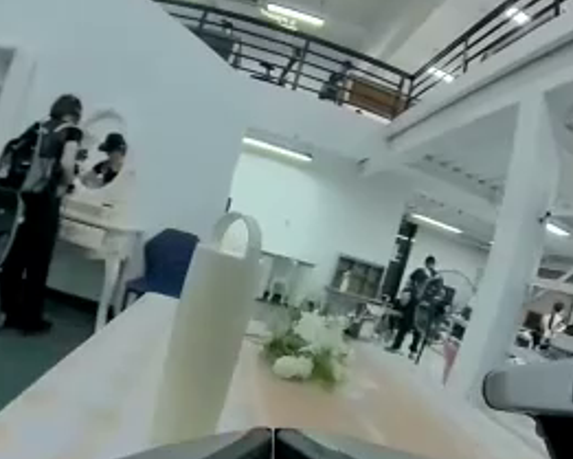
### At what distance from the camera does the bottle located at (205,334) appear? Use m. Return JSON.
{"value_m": 0.245}

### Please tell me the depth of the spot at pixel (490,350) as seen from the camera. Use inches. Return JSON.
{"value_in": 68.7}

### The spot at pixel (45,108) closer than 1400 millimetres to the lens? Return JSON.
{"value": false}

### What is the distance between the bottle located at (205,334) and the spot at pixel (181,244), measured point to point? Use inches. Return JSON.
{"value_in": 86.8}

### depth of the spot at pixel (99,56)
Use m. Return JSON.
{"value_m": 2.314}

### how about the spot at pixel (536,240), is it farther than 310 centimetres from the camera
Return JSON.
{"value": false}

